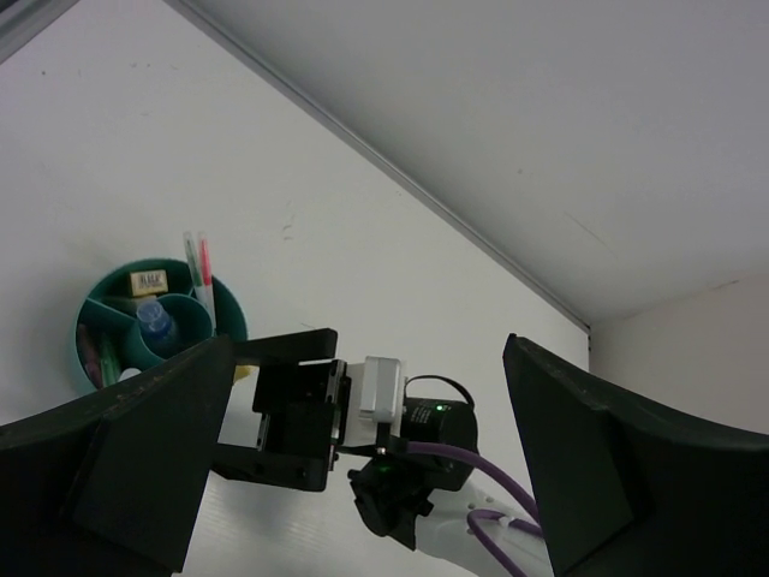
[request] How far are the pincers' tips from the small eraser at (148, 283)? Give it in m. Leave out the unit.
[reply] 0.367
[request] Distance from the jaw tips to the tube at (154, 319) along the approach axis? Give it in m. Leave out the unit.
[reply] 0.137
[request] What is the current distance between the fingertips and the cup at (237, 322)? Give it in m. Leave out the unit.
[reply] 0.357
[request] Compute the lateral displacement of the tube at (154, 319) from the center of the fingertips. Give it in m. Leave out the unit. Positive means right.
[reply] -0.176
